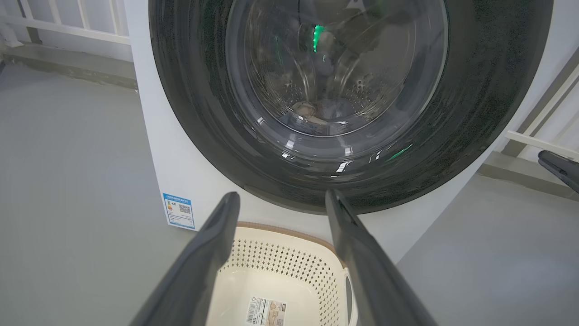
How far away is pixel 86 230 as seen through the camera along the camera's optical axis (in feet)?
1.512

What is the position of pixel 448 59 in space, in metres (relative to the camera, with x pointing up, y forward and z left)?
(0.116, 0.253, -0.189)

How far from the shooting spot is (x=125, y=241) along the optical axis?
472 mm

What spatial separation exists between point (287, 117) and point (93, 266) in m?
0.472

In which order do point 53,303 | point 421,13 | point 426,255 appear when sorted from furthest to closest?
point 426,255
point 53,303
point 421,13

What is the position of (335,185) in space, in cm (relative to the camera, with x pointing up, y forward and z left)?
(-4.5, 35.4, -7.5)

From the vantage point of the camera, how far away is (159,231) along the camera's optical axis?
0.508 m

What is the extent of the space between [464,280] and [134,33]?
0.859m

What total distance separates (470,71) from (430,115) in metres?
0.065

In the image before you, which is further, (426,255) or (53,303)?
(426,255)

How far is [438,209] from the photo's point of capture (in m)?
0.403

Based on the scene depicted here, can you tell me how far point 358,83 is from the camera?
32.3 cm

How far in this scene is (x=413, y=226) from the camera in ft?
1.428

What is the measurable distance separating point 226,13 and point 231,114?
130 millimetres

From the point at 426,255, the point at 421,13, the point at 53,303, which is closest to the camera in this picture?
the point at 421,13

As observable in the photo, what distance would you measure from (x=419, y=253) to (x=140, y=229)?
722 millimetres

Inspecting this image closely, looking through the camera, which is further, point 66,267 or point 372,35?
point 66,267

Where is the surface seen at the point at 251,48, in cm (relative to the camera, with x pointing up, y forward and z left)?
(15.4, 30.5, 5.3)

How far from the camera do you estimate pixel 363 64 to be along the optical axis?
305 millimetres

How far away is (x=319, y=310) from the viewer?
0.429m

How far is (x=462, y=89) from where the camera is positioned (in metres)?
0.257

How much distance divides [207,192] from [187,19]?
0.296 metres
